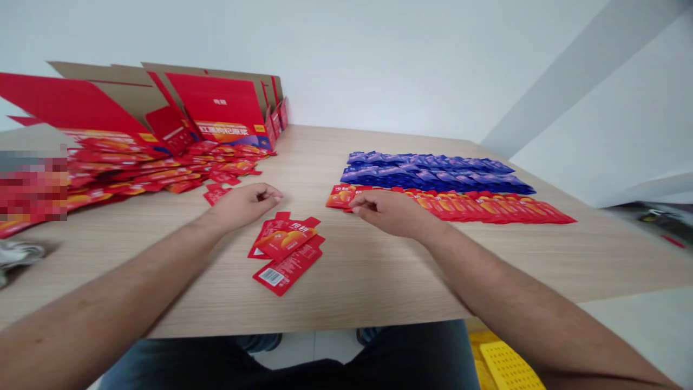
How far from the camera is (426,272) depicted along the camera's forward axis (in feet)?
0.995

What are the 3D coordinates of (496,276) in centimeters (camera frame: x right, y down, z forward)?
(18.2, 12.8, 20.0)

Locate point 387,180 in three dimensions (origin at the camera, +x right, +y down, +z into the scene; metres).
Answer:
(0.130, -0.059, 0.505)

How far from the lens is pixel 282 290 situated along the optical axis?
10.11 inches

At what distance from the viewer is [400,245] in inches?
13.64

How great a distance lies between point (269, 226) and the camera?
352 millimetres

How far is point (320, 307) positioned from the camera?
244 millimetres

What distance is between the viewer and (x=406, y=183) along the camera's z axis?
0.493 metres

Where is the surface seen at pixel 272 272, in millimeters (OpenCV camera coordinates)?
(-116, 165, 273)

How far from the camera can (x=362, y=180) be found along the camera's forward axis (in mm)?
516

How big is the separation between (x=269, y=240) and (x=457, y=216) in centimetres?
43.6

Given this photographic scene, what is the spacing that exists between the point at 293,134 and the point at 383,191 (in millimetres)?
799

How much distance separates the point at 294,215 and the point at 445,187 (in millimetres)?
435

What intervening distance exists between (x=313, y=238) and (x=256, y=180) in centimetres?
30.1

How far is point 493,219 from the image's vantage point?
42.3 centimetres

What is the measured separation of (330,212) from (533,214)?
0.539 metres

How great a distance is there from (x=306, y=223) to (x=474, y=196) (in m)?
0.495

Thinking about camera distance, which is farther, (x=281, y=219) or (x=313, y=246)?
(x=281, y=219)

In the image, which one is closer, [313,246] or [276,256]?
[276,256]

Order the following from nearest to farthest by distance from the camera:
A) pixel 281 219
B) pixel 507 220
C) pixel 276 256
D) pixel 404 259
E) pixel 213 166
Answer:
pixel 276 256 → pixel 404 259 → pixel 281 219 → pixel 507 220 → pixel 213 166

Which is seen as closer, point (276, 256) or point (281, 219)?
point (276, 256)

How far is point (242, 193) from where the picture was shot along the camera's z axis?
0.913 feet

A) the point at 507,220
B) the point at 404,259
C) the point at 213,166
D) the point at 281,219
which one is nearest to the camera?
the point at 404,259
